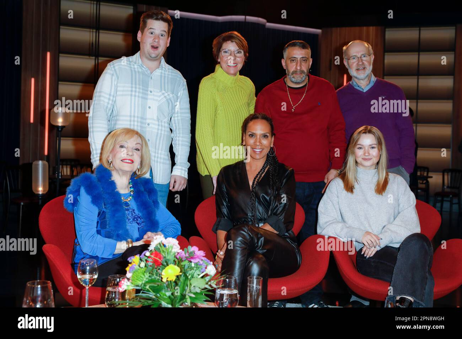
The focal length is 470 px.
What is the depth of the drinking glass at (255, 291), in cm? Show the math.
Opposite edges: (255, 276), (254, 307)
Real size ≈ 11.5 cm
Size in pixels = √((255 - 254)² + (307 - 276)²) = 31 px
Distance = focal length · real size / size in pixels = 470 · 11.5 / 31 = 174.4 cm
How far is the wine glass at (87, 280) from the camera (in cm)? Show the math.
Opposite edges: (87, 258), (87, 307)
Real size ≈ 19.0 cm
Size in pixels = 307 - 258 = 49 px
Distance = focal length · real size / size in pixels = 470 · 19.0 / 49 = 182.2 cm
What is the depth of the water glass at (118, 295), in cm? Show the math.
Opposite edges: (120, 274), (120, 306)
Real size ≈ 11.1 cm
Size in pixels = 306 - 274 = 32 px
Distance = focal length · real size / size in pixels = 470 · 11.1 / 32 = 163.0 cm
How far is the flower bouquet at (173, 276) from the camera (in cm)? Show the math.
Opposite edges: (119, 281), (216, 281)
Real size ≈ 32.6 cm
Size in pixels = 216 - 119 = 97 px
Distance = focal length · real size / size in pixels = 470 · 32.6 / 97 = 158.0 cm
